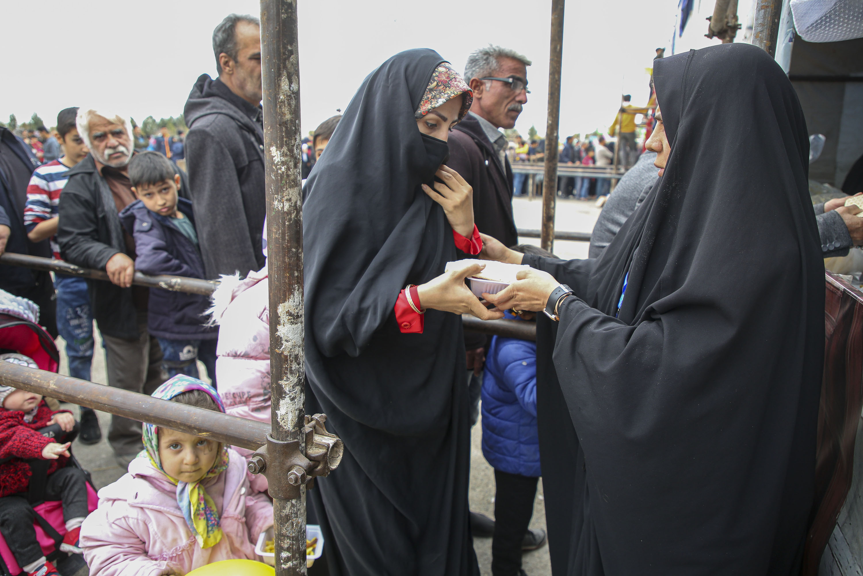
1. Compute the depth of the spot at pixel [802, 301] in camera coordinates. Round it.
I'd estimate 1.2 meters.
2. Compute the depth of the man with eyeglasses located at [488, 191] in camera coordinates. Round it.
I'd estimate 2.4 meters.
3. Compute the depth of the spot at pixel [339, 323] in camera coordinates. Round it.
I'd estimate 1.4 meters.
4. Compute the depth of the black face mask in camera coordinates. Round it.
I'd estimate 1.5 meters.
5. Compute the depth of the spot at pixel [702, 314] in camera coordinates. Round it.
I'd estimate 1.2 meters.
6. Compute the depth of the spot at pixel [359, 194] in camera coordinates. Round it.
I'd estimate 1.4 meters.
